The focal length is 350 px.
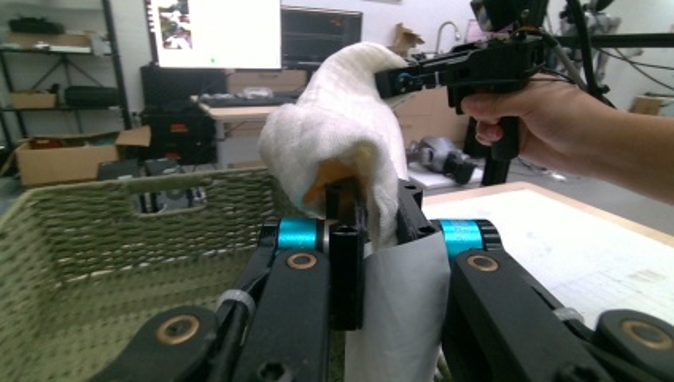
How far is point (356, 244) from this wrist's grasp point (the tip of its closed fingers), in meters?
0.032

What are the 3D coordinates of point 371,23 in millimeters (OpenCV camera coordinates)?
(309, -1532, 3138)

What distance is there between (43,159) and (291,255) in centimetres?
270.0

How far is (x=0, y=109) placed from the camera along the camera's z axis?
232.2cm

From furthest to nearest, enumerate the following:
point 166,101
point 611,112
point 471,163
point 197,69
1. point 166,101
2. point 471,163
3. point 197,69
4. point 611,112

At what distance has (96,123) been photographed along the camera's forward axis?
269.6cm

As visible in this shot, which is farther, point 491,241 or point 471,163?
point 471,163

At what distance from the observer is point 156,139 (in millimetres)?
2607

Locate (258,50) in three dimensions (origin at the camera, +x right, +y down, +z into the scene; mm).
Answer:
(-392, -699, 1707)

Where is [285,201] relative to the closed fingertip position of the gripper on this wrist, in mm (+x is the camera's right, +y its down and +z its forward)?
(-70, 4, 285)

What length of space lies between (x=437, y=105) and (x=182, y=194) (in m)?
2.487

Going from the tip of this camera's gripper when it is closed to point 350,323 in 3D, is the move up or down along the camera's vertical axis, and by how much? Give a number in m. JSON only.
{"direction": "down", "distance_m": 0.025}

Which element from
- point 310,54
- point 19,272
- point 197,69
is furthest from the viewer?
point 310,54

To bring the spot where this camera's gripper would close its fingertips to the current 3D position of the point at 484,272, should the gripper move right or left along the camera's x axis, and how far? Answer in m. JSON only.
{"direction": "right", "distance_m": 0.019}

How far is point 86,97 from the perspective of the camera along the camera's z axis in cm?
252.1

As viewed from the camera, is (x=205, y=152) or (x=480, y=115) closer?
(x=480, y=115)

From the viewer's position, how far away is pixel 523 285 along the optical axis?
6.3cm

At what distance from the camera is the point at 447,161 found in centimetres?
265.5

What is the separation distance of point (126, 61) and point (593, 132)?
315.0cm

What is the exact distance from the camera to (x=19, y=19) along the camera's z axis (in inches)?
90.32

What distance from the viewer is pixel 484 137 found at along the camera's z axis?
1.054ft

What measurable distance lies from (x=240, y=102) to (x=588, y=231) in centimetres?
148.5

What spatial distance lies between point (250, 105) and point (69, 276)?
1.391 metres

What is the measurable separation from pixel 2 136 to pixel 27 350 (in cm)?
293.3

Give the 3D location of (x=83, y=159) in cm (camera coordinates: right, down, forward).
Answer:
(-161.3, -19.8, 217.4)

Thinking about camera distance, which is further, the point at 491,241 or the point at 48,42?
the point at 48,42

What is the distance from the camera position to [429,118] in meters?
3.291
